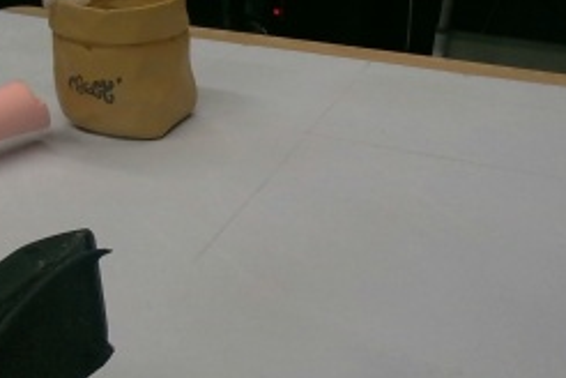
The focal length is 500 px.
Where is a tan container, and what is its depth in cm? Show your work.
Position in the image: (120, 38)
Endpoints: (53, 67), (186, 53)
Span in pixels = sqrt((186 - 53)^2 + (67 - 53)^2) = 134 px
True span ≈ 7.7 cm
Distance = focal length * true span / span in pixels = 500 * 7.7 / 134 = 28.7 cm
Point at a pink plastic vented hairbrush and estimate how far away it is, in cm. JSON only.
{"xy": [5, 114], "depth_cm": 27.2}
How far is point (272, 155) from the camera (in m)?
0.29
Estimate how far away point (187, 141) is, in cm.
30.2
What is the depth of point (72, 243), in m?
0.08
